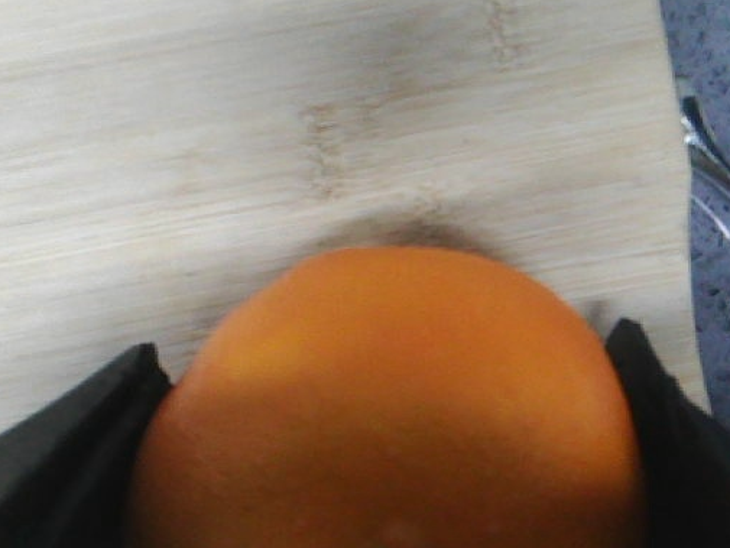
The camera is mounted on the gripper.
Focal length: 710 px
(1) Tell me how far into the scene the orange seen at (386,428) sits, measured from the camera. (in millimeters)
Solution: 84 mm.
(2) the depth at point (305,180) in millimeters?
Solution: 140 mm.
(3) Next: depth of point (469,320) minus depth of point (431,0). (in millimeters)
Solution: -46 mm.
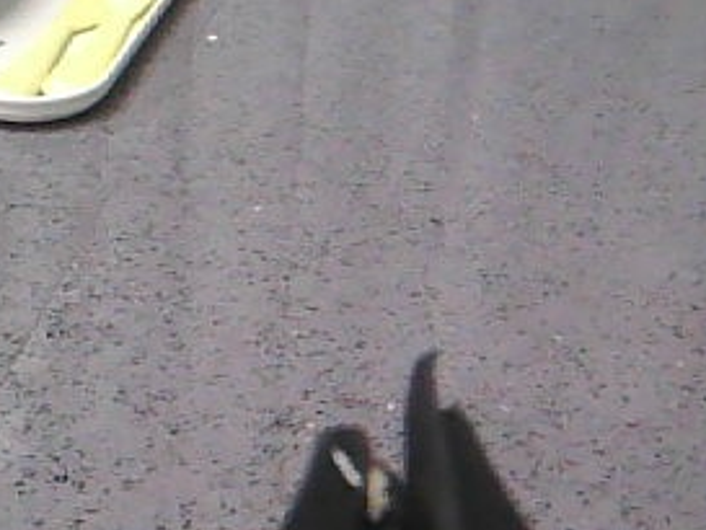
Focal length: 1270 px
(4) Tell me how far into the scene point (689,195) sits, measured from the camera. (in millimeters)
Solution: 515 mm.
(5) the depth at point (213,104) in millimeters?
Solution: 550 mm.
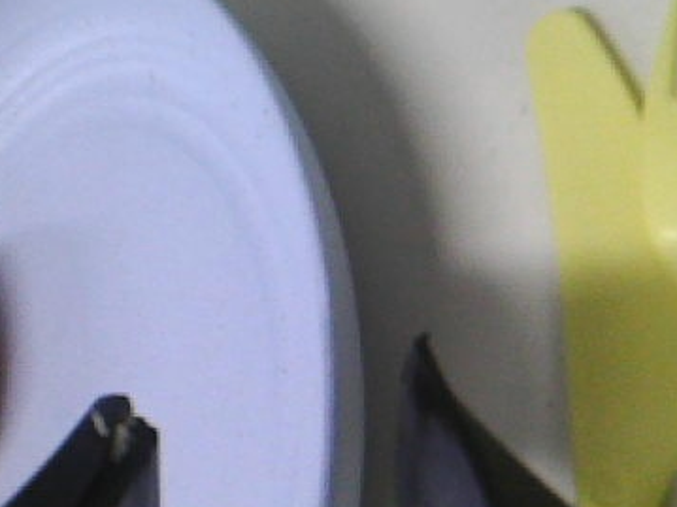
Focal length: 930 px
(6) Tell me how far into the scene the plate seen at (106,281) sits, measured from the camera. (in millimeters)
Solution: 241 mm.
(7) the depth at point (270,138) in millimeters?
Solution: 164 mm.
